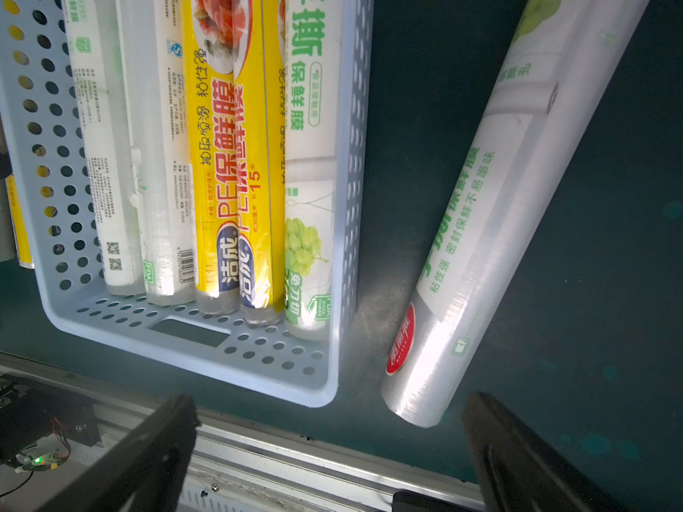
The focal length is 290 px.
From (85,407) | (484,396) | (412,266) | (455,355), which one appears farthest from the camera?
(85,407)

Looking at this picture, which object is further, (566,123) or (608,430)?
(608,430)

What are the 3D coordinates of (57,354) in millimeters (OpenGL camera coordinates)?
(-398, -129, -374)

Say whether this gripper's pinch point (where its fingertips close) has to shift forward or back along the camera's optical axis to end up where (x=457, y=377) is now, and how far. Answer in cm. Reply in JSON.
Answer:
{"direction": "forward", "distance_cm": 9.6}

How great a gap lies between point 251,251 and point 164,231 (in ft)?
0.248

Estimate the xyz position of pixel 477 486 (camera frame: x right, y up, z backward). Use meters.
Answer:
(0.115, -0.183, -0.256)

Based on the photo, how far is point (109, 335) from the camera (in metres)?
0.202

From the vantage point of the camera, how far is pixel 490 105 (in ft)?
0.546

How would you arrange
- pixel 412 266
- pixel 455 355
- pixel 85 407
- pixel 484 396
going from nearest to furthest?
1. pixel 484 396
2. pixel 455 355
3. pixel 412 266
4. pixel 85 407

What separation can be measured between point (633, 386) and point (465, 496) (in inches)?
5.88

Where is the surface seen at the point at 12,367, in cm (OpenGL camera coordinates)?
(-49.6, -15.6, -39.7)

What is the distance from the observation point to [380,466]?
0.278 metres

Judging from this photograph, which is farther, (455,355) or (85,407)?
(85,407)

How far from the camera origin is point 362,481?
286mm

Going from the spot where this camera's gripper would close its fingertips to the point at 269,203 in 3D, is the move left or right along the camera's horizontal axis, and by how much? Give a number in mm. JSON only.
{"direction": "left", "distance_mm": 48}

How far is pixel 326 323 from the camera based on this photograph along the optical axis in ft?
0.650

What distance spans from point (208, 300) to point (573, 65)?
0.257m

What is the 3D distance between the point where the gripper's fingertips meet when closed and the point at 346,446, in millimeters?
222

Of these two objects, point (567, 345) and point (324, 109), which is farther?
point (567, 345)

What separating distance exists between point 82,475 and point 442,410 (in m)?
0.196

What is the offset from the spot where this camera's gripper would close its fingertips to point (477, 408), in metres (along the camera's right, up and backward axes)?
(0.046, 0.004, -0.002)

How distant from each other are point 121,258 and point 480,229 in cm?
27.3

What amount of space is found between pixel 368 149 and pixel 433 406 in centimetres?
17.1

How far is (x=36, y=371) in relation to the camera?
38.5 centimetres

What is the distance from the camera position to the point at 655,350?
19.9 cm

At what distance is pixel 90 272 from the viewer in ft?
0.795

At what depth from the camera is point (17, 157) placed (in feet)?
0.616
